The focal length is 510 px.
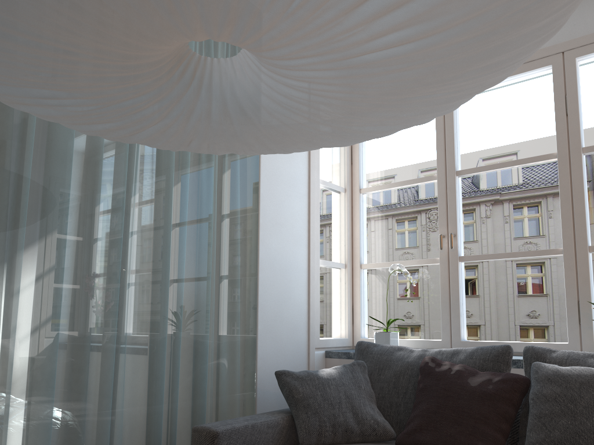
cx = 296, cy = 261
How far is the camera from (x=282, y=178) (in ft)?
9.93

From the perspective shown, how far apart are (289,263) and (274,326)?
390 mm

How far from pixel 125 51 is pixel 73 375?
142 cm

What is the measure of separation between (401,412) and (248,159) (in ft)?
5.02

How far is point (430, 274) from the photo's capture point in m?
62.5

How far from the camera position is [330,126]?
125 cm

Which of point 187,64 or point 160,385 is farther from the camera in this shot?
point 160,385

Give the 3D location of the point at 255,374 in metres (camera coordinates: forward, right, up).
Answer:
(2.73, -0.22, -0.60)

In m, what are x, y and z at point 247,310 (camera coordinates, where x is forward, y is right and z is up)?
(2.72, -0.26, -0.26)

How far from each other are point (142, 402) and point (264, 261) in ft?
3.34

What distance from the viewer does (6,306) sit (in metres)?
1.78

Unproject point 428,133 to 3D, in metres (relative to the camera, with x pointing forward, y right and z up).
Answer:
(29.61, 7.58, 7.37)

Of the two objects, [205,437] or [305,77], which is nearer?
[305,77]

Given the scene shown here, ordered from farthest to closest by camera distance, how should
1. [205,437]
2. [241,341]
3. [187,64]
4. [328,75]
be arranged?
[241,341]
[205,437]
[187,64]
[328,75]

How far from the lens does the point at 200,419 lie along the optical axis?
7.93 feet

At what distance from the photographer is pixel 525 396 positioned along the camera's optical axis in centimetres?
218

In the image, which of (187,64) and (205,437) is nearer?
(187,64)

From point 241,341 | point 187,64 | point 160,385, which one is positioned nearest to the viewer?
point 187,64

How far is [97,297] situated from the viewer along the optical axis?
6.73ft

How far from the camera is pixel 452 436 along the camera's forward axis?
6.81 feet

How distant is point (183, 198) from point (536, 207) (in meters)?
59.5

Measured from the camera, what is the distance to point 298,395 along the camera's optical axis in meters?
2.37

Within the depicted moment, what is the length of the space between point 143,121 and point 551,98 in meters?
28.9
